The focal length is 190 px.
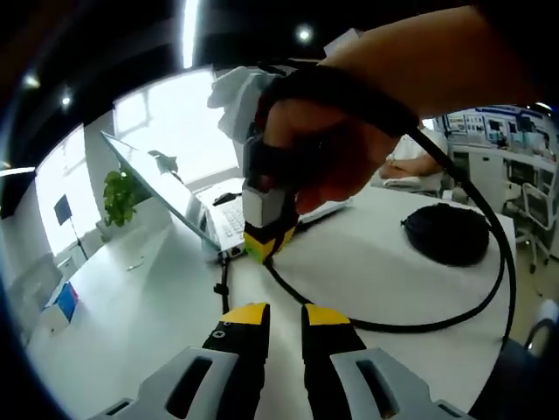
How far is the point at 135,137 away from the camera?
185.1 cm

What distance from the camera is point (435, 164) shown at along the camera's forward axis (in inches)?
29.18

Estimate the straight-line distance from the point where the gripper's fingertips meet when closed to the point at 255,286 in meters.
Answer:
0.071

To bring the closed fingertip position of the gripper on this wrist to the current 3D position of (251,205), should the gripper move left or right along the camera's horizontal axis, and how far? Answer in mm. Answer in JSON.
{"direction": "left", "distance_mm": 23}

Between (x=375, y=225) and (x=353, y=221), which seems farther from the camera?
(x=353, y=221)

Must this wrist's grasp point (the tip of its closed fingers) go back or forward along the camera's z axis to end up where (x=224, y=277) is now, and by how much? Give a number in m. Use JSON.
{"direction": "forward", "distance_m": 0.056}

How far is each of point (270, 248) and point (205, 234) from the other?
0.330 feet

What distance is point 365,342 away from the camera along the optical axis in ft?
0.317

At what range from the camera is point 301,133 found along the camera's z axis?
0.353ft

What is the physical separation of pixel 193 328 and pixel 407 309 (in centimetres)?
18.7

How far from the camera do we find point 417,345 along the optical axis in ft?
0.250

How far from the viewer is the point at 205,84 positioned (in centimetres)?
205.1

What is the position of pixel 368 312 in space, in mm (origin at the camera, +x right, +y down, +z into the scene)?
(64, 71, 120)

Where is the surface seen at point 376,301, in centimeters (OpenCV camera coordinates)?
(7.4, 6.5, 12.7)

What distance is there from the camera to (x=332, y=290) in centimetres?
15.5

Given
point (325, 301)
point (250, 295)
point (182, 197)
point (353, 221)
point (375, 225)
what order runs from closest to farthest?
point (325, 301), point (250, 295), point (375, 225), point (353, 221), point (182, 197)

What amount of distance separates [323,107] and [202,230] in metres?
0.209

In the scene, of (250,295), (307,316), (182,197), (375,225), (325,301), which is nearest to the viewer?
(307,316)

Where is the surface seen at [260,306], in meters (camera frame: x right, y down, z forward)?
(-0.014, 0.049, 0.098)

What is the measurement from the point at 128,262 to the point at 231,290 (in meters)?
0.399

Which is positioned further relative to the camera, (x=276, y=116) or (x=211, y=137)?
(x=211, y=137)

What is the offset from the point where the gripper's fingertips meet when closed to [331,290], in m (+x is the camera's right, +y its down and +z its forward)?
(0.045, 0.012, 0.031)

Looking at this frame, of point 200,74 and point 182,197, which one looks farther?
point 200,74

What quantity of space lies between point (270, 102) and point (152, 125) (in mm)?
2943

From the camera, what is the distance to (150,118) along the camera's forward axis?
73.73 inches

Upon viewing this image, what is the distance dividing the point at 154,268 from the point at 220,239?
0.168m

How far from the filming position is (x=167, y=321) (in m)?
0.151
